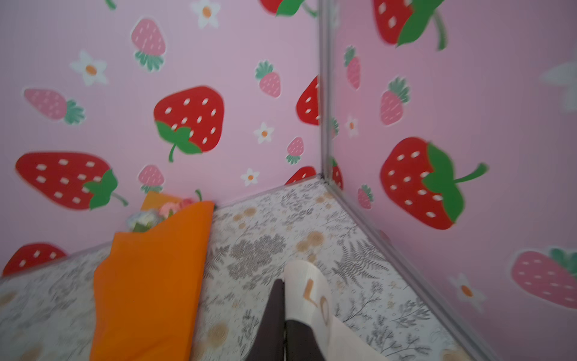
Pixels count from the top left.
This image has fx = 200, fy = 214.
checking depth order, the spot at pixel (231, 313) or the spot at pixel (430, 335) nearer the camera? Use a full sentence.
From the camera's viewpoint, the closer of the spot at pixel (231, 313) and the spot at pixel (430, 335) is the spot at pixel (430, 335).
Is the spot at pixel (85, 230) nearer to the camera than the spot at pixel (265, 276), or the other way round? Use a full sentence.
Between the spot at pixel (265, 276) and the spot at pixel (85, 230), the one that comes first in depth is the spot at pixel (265, 276).
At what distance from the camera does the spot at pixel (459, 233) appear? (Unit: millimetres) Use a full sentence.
The depth at the spot at pixel (459, 233) is 343 mm.
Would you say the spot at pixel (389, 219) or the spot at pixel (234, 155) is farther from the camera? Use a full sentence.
Out of the spot at pixel (389, 219) and the spot at pixel (234, 155), the one further from the camera is the spot at pixel (234, 155).
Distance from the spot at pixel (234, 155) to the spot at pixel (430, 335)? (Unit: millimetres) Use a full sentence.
The direct distance between the spot at pixel (430, 335) and the spot at pixel (234, 155) works out to 586 mm.
